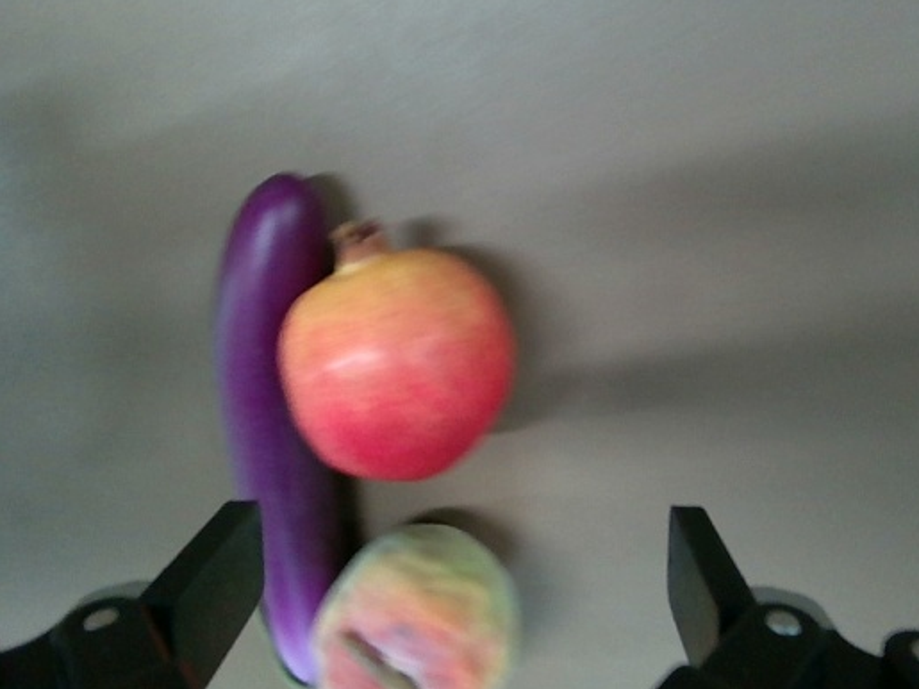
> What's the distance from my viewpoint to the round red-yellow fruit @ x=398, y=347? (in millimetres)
~203 millimetres
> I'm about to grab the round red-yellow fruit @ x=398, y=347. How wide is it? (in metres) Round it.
~0.07 metres
